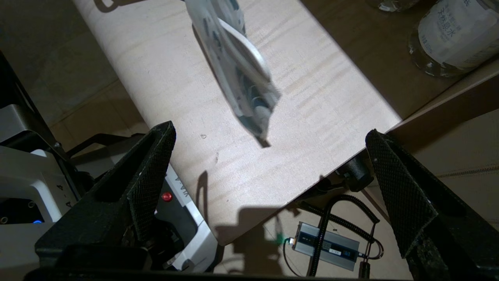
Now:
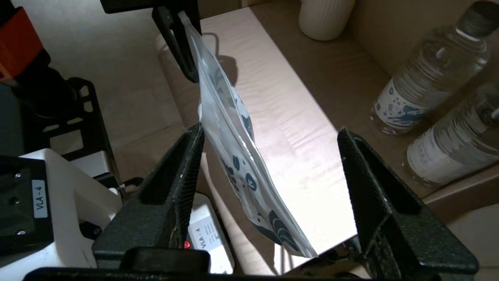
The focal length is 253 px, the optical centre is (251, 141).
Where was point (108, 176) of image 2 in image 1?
[29, 137]
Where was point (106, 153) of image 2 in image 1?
[20, 107]
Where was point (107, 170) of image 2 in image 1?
[26, 128]
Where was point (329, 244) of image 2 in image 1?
[319, 176]
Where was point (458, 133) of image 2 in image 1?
out of view
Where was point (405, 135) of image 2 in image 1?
[411, 11]
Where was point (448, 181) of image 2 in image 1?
[479, 62]
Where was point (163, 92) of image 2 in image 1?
hidden
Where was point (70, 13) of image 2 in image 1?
out of view
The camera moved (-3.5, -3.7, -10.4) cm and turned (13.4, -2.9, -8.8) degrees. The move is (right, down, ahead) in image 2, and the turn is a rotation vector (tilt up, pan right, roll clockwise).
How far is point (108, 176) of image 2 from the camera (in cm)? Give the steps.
In image 1: (29, 137)
Lens distortion: small
Without the rotation = (29, 137) rotated by (-13.4, 2.9, 8.8) degrees = (48, 163)
Parallax in x = 48 - 108 = -60 px
Pixels from centre = 48 - 251 = -203 px
Depth = (focal length * move right - pixels from centre * move ahead) / parallax = (253 * (-3.5) - (-203) * (-10.4)) / (-60) = (-885.5 - 2111.2) / (-60) = -2996.7 / (-60) = 49.9 cm
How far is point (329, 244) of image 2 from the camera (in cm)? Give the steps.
In image 1: (319, 176)
Lens distortion: small
Without the rotation = (319, 176) rotated by (-13.4, 2.9, 8.8) degrees = (327, 253)
Parallax in y = 253 - 244 = 9 px, too small to triangulate
Depth ~ 31.5 cm
